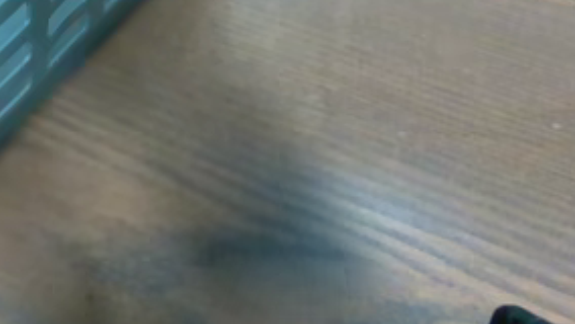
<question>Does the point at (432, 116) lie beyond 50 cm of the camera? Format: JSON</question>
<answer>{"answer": false}</answer>
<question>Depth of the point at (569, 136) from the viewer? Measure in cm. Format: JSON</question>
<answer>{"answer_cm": 34.0}</answer>
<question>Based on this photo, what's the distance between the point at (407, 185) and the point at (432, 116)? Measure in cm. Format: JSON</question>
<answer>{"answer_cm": 4.0}</answer>
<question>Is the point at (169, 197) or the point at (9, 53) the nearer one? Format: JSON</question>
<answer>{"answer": "point at (9, 53)"}</answer>
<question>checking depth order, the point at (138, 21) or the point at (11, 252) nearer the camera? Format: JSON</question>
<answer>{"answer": "point at (11, 252)"}</answer>
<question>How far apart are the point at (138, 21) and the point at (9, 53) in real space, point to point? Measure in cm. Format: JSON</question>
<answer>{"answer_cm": 11.6}</answer>
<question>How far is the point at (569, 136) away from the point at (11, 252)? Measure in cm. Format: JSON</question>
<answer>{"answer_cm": 26.0}</answer>
